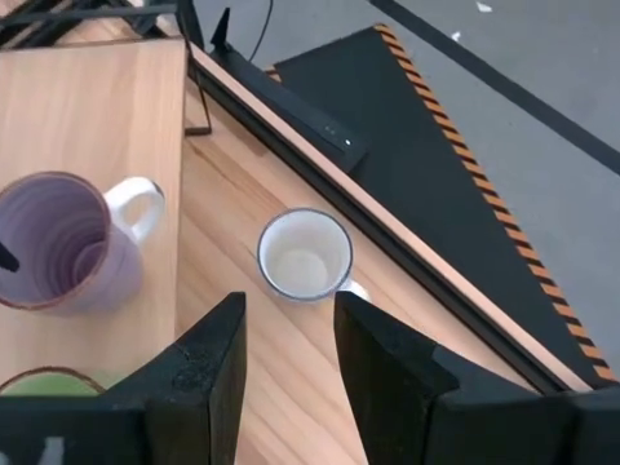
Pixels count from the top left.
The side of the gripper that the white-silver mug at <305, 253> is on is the right.
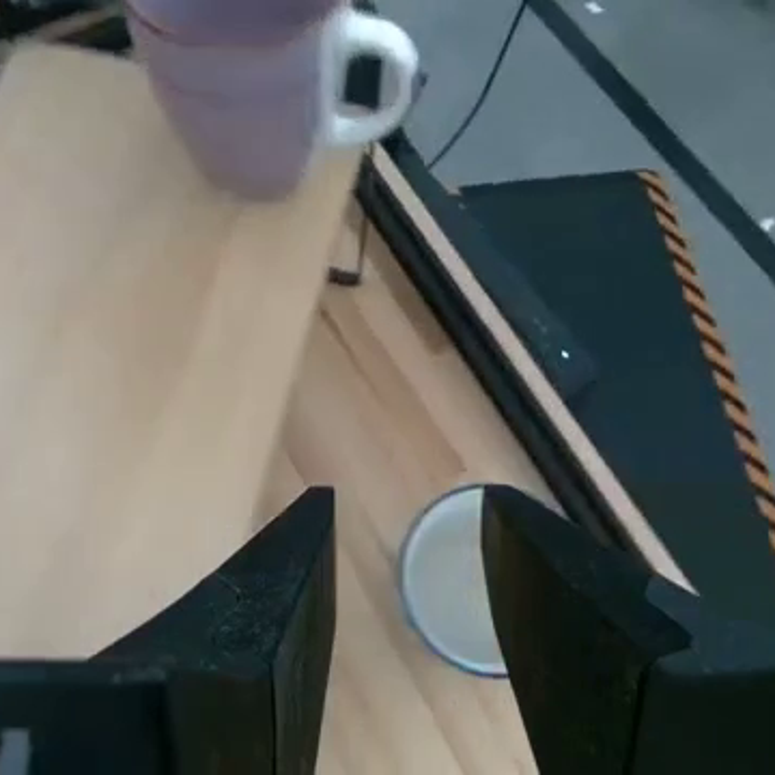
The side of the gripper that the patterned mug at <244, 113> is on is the left.
